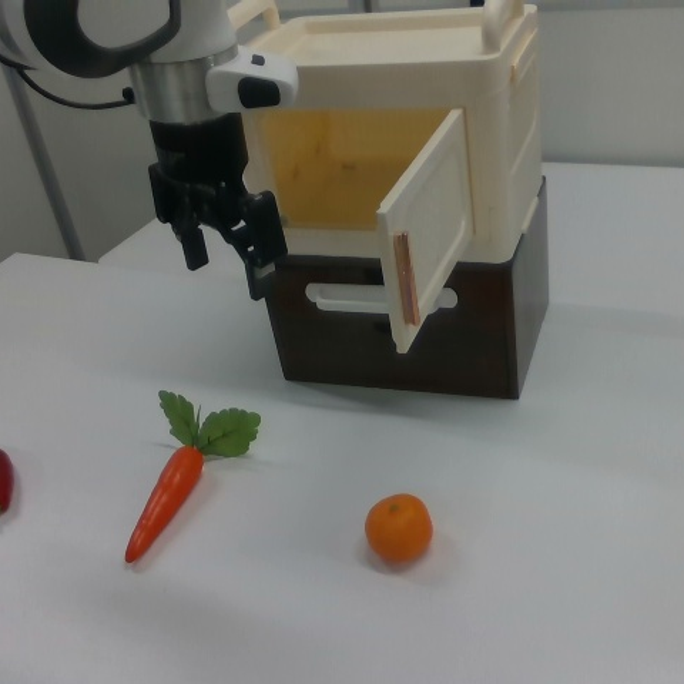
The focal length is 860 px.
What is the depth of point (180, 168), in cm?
70.9
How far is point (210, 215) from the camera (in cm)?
74.3
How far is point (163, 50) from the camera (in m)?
0.645
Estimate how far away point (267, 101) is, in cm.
68.5
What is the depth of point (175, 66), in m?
0.653
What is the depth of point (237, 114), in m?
0.719
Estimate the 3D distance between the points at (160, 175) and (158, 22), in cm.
19.9
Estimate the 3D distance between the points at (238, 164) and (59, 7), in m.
0.201
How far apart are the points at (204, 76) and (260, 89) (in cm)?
4.4
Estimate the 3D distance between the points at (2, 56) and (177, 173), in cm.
15.2
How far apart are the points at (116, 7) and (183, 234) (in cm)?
26.5
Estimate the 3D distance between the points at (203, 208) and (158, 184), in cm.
7.3
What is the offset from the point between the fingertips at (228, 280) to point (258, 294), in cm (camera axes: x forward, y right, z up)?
-3.7, 3.3, -1.5
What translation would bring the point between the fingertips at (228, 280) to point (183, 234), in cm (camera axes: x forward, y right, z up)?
0.0, -4.3, 4.3
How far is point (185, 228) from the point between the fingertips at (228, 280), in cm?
6.1
